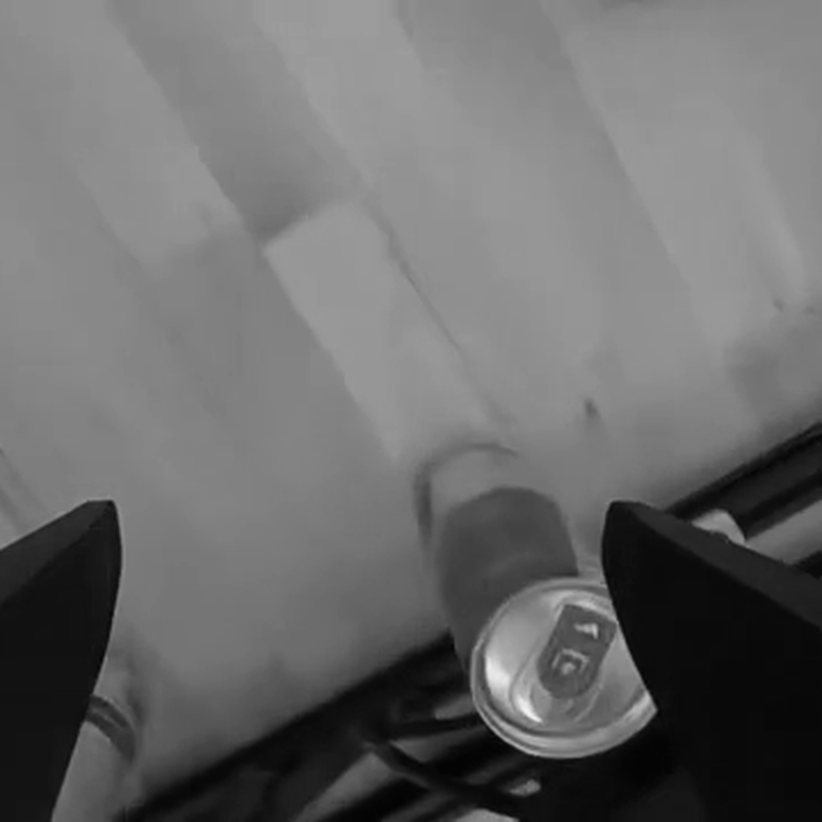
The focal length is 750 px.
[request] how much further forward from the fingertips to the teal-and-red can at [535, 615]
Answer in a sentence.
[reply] The approach-axis offset between the TCP and the teal-and-red can at [535, 615] is 0.066 metres.
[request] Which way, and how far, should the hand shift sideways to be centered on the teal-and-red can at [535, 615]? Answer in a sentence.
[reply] To be in line with the teal-and-red can at [535, 615], the fingertips should slide 0.048 metres right.
